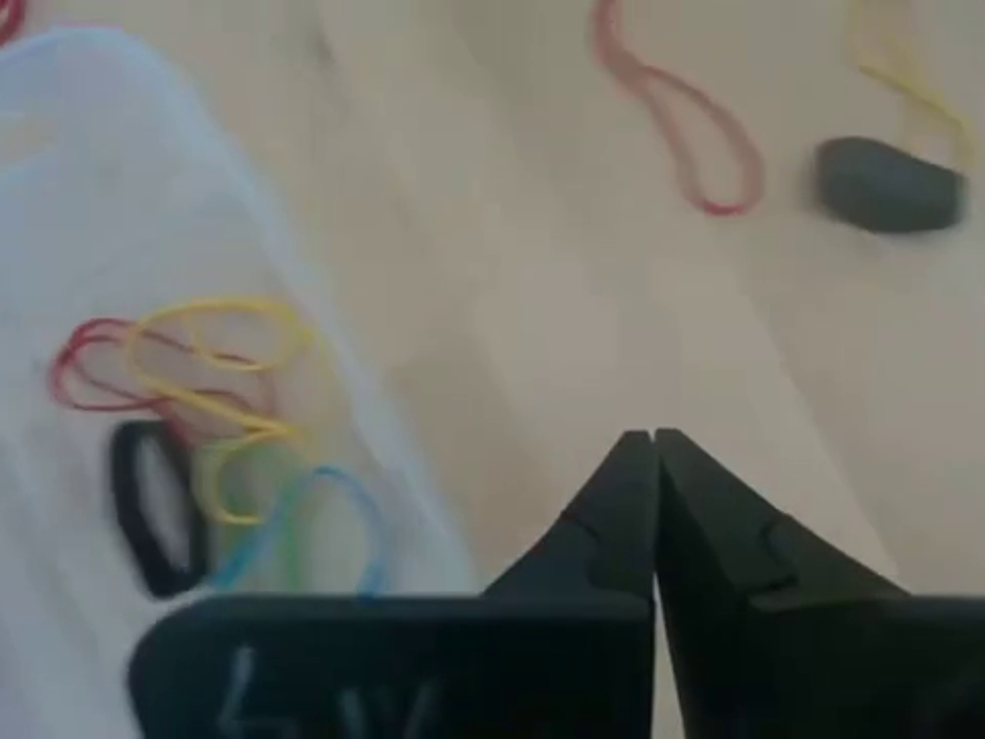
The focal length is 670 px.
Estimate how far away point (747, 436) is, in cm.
23.5
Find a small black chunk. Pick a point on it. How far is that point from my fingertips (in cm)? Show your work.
Where the fingertips would meet: at (645, 481), depth ~ 10.9 cm
Small black chunk: at (885, 191), depth ~ 22.9 cm
Forward = object depth - fingertip depth = 22.9 - 10.9 = 12.0 cm
Right of the fingertips ~ 9.5 cm
Down from the fingertips ~ -7.9 cm
Straight-line distance = sqrt(forward**2 + right**2 + down**2) = sqrt(12.0**2 + 9.5**2 + (-7.9)**2) = 17.2 cm
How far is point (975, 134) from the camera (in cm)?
25.0
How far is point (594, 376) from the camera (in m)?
0.236
